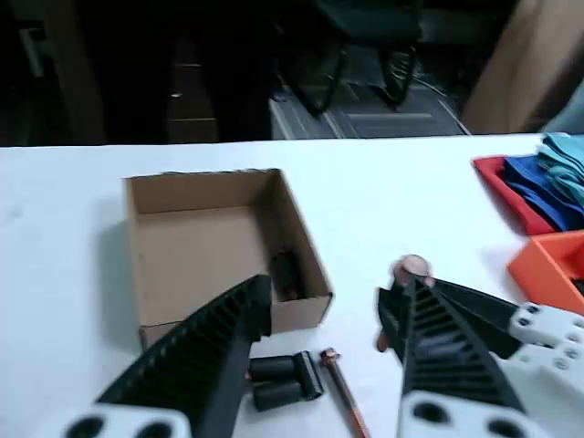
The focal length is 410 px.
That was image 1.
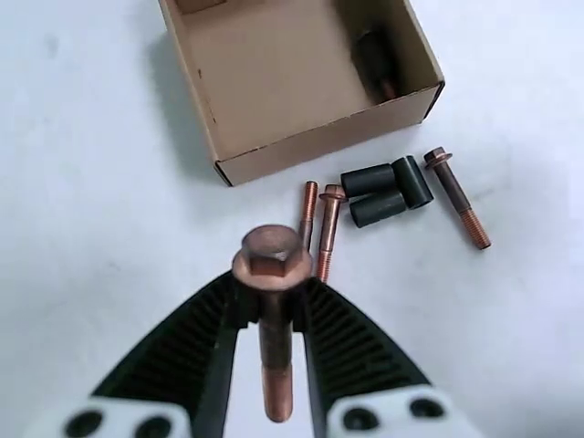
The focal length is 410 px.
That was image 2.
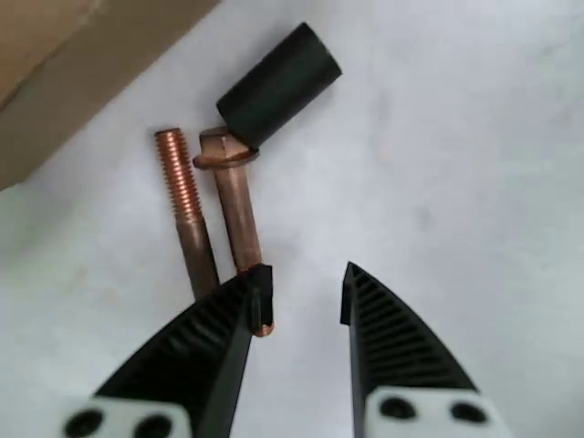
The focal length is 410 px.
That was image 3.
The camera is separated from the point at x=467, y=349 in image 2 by 0.268m.
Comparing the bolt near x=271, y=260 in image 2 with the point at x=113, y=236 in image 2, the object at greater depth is the point at x=113, y=236 in image 2.
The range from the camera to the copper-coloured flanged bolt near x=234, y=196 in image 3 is 0.138m.
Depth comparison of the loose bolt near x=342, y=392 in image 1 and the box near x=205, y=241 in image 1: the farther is the box.
